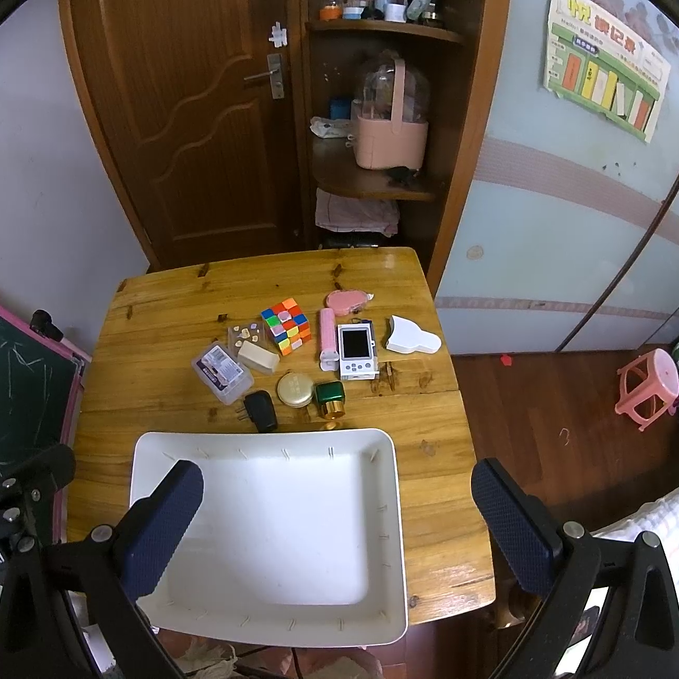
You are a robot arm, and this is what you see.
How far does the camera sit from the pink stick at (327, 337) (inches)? Approximately 19.2 inches.
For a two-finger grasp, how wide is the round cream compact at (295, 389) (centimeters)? About 5.5 centimeters.
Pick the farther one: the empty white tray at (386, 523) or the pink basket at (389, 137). Probably the pink basket.
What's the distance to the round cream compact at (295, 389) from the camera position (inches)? That's 17.9 inches.
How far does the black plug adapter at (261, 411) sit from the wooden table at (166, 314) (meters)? 0.301 meters or so.
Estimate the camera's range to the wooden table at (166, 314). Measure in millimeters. It's about 550 millimeters away.
